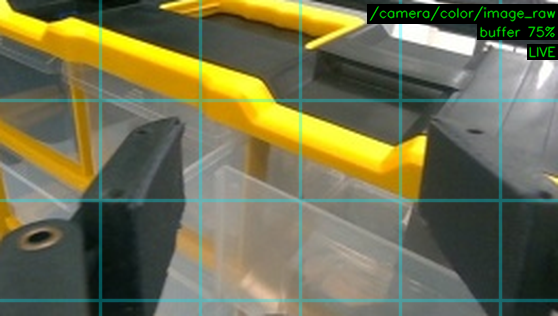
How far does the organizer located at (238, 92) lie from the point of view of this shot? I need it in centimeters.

17.9

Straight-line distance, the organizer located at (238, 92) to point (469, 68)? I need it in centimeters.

11.8

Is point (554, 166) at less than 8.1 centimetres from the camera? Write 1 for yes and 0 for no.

0

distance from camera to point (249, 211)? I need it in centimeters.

18.0

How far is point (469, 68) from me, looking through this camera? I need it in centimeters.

22.3

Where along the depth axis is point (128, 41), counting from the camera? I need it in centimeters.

21.6

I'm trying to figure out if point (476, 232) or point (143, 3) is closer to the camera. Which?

point (476, 232)

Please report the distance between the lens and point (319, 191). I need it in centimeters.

17.8

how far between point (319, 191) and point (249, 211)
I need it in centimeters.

2.8

